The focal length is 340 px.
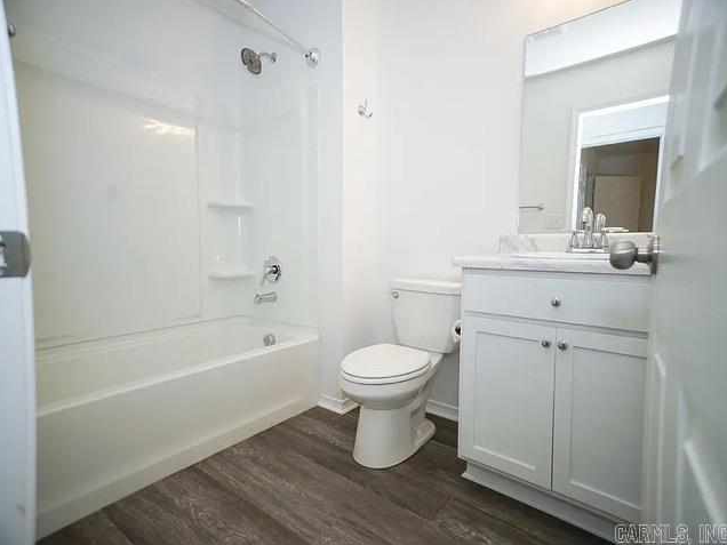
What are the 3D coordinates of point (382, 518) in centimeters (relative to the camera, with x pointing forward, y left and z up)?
(120, -7, -88)

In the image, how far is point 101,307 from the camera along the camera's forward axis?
1.83 m

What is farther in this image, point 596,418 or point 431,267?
point 431,267

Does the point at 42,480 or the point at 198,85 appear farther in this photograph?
the point at 198,85

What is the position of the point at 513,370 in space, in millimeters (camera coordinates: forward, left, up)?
(1188, -531, -347)

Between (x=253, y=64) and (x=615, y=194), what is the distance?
2147 millimetres

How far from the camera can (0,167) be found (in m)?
0.82

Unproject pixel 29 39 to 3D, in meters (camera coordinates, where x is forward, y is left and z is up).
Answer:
(1.55, 1.54, 1.07)

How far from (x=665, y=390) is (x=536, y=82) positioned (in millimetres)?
1634

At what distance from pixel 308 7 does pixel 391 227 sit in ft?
4.49

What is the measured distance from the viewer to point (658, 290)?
1.75ft

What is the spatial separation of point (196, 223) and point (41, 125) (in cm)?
84

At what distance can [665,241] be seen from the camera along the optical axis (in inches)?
18.6

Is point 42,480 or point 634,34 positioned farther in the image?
point 634,34

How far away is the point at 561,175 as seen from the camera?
1574 millimetres

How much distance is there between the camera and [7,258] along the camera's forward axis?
830 millimetres

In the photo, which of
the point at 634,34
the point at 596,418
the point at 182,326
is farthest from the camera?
the point at 182,326

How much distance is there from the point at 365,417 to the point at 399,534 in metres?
0.45

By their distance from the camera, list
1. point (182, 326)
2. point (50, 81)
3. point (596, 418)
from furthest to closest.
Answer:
point (182, 326) > point (50, 81) > point (596, 418)

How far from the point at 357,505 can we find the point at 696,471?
1244mm

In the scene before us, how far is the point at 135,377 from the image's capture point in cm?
190

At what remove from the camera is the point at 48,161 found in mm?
1626

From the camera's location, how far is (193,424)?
1.49 metres
